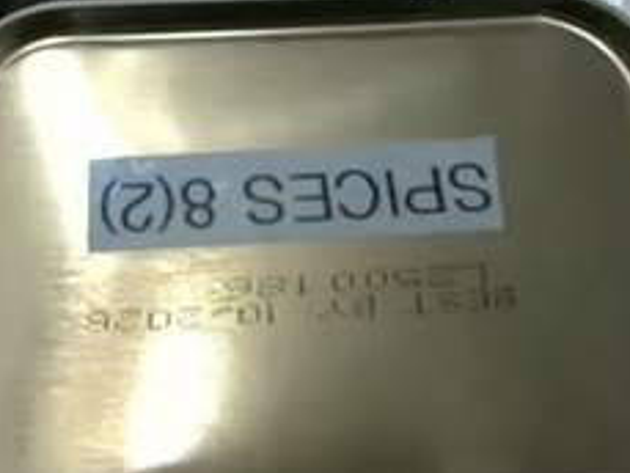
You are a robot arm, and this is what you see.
Operator: Find the distance between the point at (328, 6) and the camera.
A: 0.7 in B: 1.4 in C: 3.1 in D: 0.3 in
Robot: C
Operator: So how far is the point at (103, 317) from the point at (42, 411), in inches?
Robot: 0.3 in
Operator: Any idea how far the point at (328, 6) is from the point at (160, 213), in inches?
Robot: 0.9 in
Operator: What's the distance to the point at (42, 411) from the camera position?
A: 2.5 in B: 4.9 in C: 0.7 in D: 1.3 in
Robot: A
Operator: Distance of the point at (342, 122) relative to the point at (257, 204), in inches?
Robot: 0.4 in
Operator: What depth does the camera see the point at (518, 328) at?
A: 4.7 in B: 2.8 in
Robot: B
